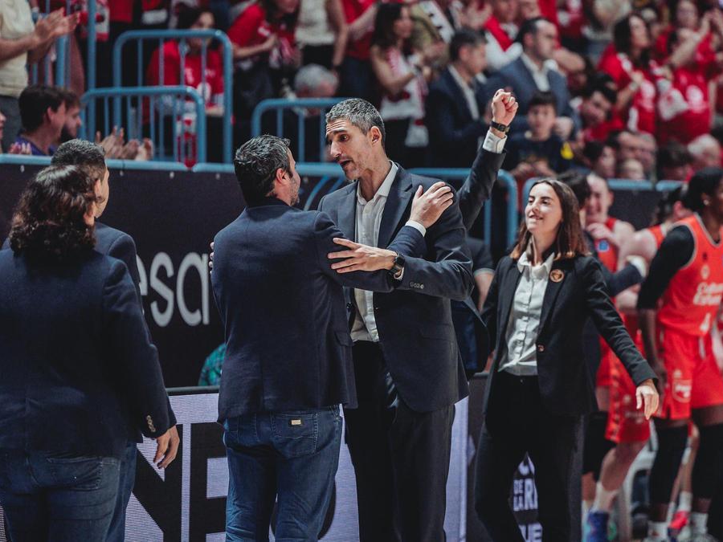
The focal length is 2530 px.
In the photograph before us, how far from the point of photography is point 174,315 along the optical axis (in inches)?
557

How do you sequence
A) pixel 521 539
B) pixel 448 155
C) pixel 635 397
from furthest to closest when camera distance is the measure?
pixel 448 155 → pixel 635 397 → pixel 521 539

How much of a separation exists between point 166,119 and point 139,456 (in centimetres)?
768

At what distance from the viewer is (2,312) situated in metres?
8.28

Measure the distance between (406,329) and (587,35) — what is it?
62.7 ft

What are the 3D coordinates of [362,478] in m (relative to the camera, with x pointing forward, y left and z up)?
(10.32, 0.00, -0.85)

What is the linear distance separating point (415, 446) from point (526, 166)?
7.84 meters

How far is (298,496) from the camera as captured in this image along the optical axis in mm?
9060

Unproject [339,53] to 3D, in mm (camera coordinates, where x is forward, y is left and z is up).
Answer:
(21631, 189, 1863)

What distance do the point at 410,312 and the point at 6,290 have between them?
2048 mm

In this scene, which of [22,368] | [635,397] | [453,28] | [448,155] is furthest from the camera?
[453,28]

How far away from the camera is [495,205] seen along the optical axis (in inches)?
684

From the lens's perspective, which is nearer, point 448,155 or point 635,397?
point 635,397

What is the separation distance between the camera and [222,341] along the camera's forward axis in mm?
14688

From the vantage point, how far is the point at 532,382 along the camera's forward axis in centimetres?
1192

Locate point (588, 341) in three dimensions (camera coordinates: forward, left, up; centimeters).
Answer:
(1659, -149, -46)

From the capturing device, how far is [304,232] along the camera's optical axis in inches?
352

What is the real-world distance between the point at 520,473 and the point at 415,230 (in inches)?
189

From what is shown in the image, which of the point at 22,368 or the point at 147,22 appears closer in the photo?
the point at 22,368

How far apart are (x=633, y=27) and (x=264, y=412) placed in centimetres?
1739

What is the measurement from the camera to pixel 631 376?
445 inches

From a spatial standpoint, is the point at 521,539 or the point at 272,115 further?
the point at 272,115

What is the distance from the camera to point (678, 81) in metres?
26.2
